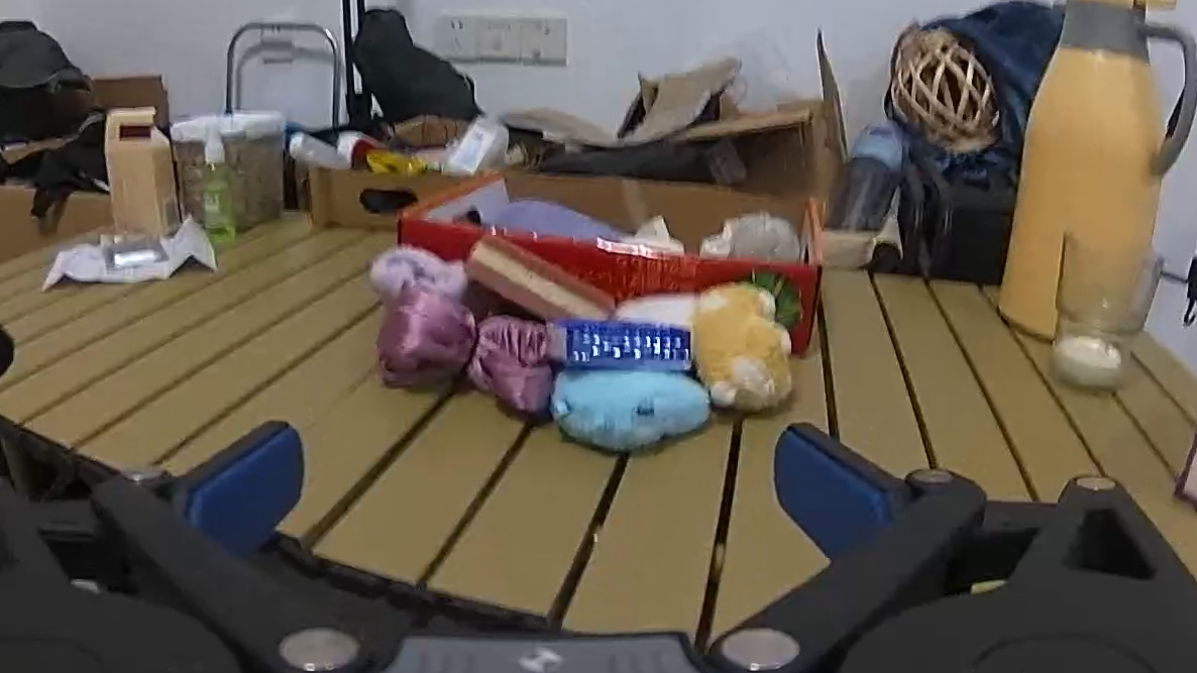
How broad is the yellow-and-white plush toy at (740, 346)?
A) 0.03 m
B) 0.06 m
B
Of the two, the yellow-and-white plush toy at (740, 346) and the cardboard box at (639, 269), which one is farther back?
A) the cardboard box
B) the yellow-and-white plush toy
A
